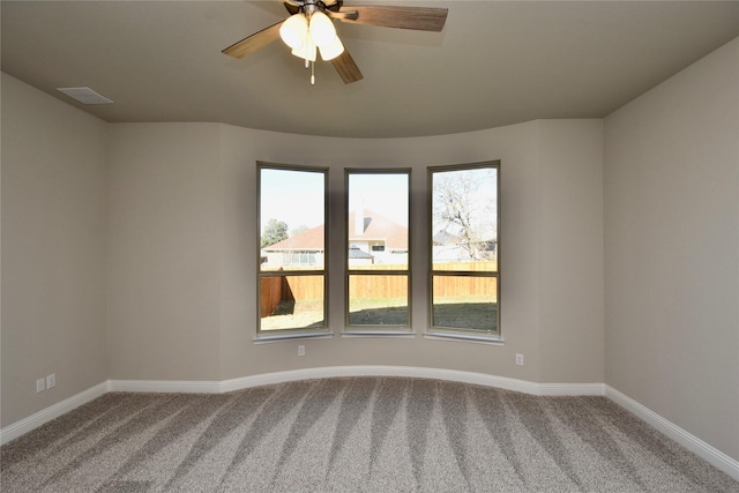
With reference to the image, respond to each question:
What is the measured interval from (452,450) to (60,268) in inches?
142

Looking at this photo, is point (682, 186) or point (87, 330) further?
point (87, 330)

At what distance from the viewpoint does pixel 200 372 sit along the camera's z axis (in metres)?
3.91

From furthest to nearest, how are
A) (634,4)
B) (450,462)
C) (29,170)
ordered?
1. (29,170)
2. (450,462)
3. (634,4)

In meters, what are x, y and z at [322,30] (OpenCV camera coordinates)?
(-0.20, -0.92, 1.63)

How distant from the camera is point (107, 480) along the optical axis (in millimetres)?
2408

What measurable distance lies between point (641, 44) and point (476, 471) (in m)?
2.96

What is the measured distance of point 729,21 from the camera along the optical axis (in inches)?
86.9

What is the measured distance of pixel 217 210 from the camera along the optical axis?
3.93m

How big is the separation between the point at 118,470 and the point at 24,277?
1.72 metres

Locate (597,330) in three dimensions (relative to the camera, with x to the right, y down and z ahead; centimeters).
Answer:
(228, 84, 380)

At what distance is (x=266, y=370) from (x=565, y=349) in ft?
10.2

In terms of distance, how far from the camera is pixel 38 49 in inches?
98.1

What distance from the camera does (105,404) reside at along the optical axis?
3.59 metres

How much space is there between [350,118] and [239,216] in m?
1.55

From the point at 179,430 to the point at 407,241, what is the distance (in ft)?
9.41

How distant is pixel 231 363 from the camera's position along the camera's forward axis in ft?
13.0

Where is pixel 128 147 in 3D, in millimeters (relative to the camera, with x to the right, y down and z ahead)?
(-2474, -1021, 3916)

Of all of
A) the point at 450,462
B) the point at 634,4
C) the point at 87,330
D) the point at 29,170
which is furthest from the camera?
the point at 87,330

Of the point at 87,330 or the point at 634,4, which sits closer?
the point at 634,4

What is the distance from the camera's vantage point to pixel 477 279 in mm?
4234

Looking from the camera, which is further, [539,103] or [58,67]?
[539,103]

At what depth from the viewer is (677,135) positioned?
2887mm
